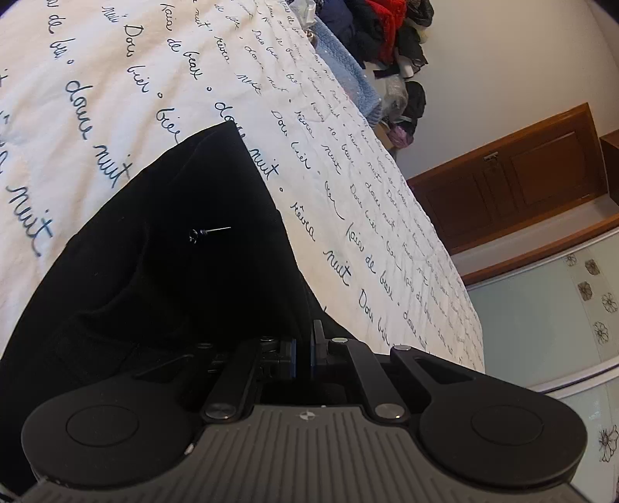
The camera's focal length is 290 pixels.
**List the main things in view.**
Black gripper, black cloth, white printed sheet, pile of clothes, brown wooden door, pale panels with flower designs.

**How far does the bed cover at (348, 193) lie from the point of view of this shot?**
The bed cover at (348, 193) has a depth from the camera of 37.6 cm.

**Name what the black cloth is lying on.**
A white sheet with handwriting-style print.

**What's nearer the camera in this picture, the black pants at (162, 271) or the point at (187, 29)?**
Between the black pants at (162, 271) and the point at (187, 29), the lens is nearest to the black pants at (162, 271).

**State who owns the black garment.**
Can't tell from the photo.

